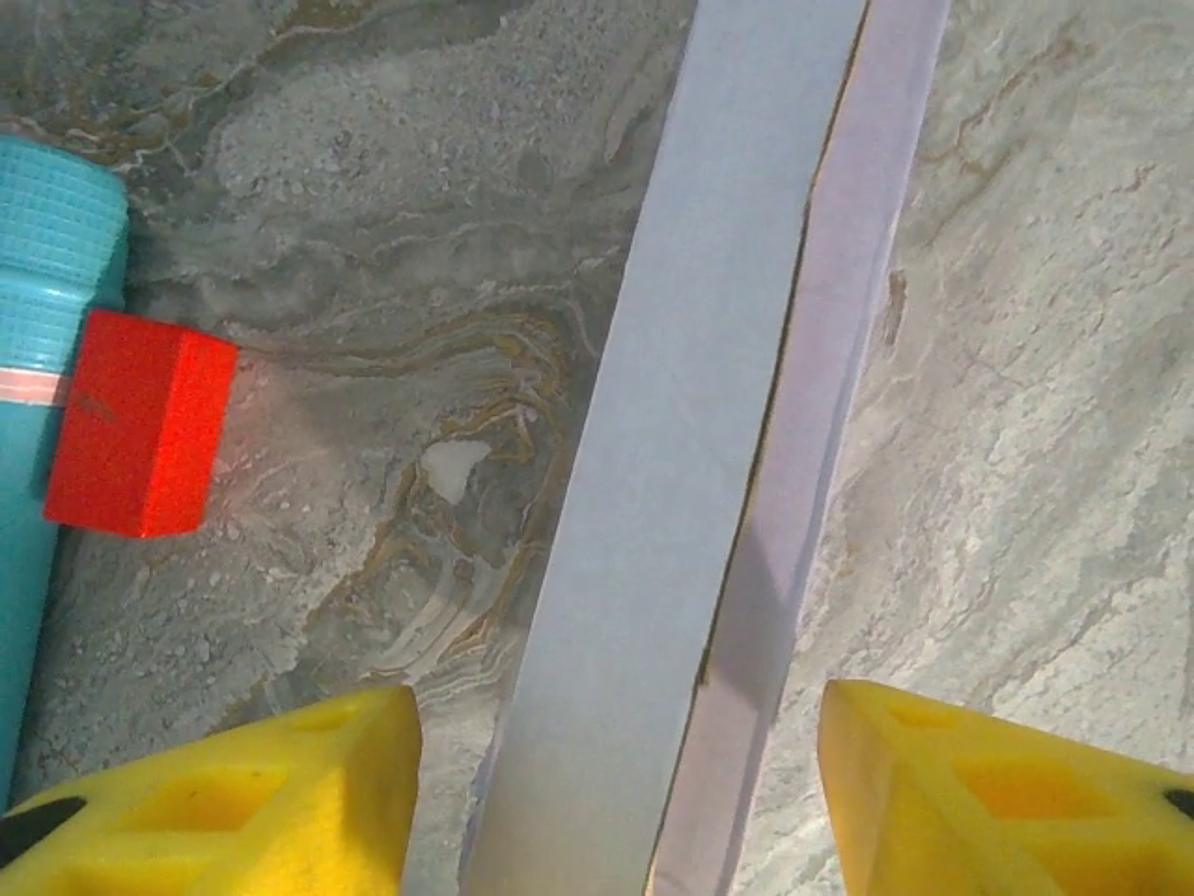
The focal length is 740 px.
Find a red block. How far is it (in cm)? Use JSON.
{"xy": [152, 387], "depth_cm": 20.0}
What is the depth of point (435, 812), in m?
0.226
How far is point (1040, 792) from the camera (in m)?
0.070
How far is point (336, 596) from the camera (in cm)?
22.8
